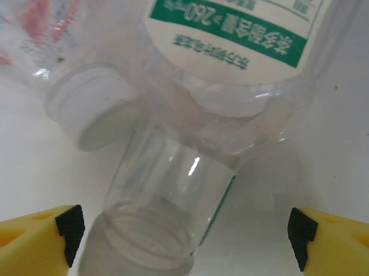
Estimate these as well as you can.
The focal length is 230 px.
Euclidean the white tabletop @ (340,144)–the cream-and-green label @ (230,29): 3.3 inches
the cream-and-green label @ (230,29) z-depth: 2.1 inches
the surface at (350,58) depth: 4.1 inches
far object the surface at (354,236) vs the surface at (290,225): the surface at (290,225)
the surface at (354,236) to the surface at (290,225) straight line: 1.1 inches
